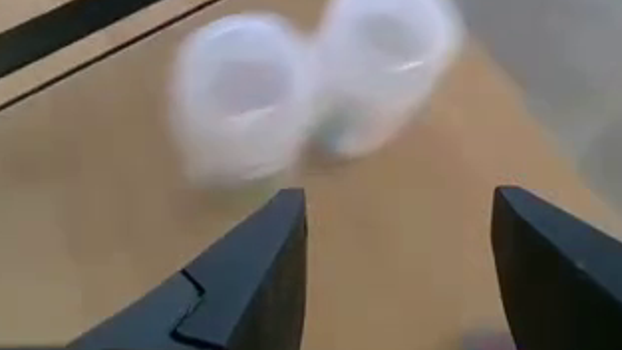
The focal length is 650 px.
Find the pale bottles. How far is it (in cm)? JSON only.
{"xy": [305, 70], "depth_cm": 14.6}
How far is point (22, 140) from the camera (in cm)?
18.6
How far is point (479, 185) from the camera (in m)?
0.21
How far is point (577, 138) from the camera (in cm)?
137.2
